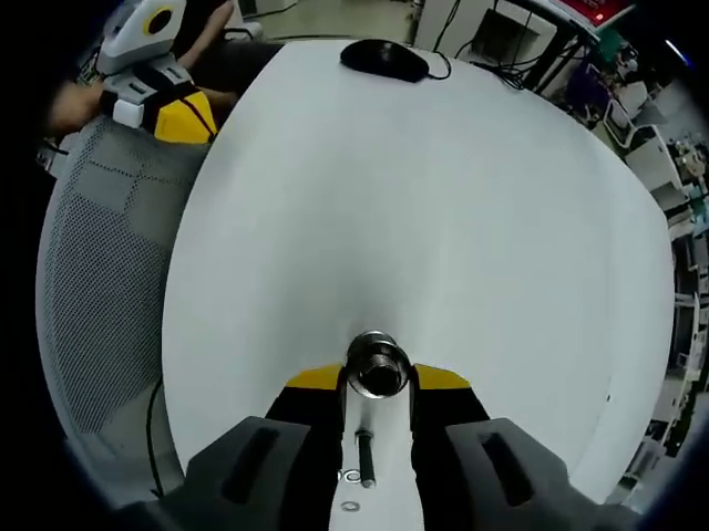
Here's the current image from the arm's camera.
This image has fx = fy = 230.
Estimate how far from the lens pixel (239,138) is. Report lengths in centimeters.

About 19.1 centimeters.

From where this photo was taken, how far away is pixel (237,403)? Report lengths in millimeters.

About 149 millimeters.

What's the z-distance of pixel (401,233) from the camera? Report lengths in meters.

About 0.181 meters.

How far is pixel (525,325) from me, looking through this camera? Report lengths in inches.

About 6.8 inches.

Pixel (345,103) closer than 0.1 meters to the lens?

No.

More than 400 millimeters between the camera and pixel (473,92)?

No.

